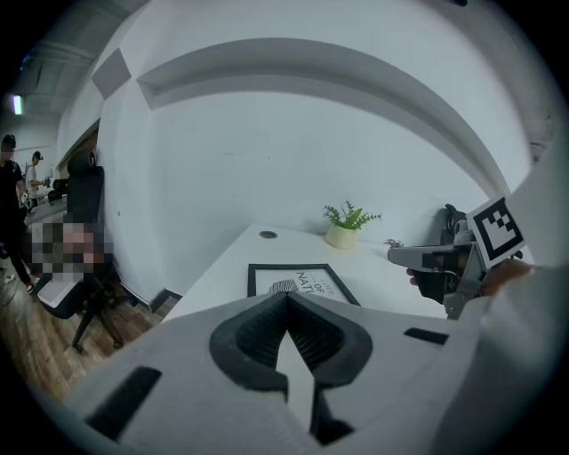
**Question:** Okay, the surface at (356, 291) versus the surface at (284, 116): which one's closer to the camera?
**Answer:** The surface at (356, 291).

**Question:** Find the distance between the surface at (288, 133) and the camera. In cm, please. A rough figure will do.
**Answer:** 47cm.

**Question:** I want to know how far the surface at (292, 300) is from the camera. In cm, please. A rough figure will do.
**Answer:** 9cm.

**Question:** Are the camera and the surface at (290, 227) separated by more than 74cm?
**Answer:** No.

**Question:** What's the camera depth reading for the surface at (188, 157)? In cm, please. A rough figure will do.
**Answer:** 51cm.

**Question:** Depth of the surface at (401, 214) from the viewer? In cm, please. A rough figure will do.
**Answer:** 53cm.

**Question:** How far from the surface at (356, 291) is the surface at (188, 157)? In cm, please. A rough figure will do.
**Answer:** 82cm.

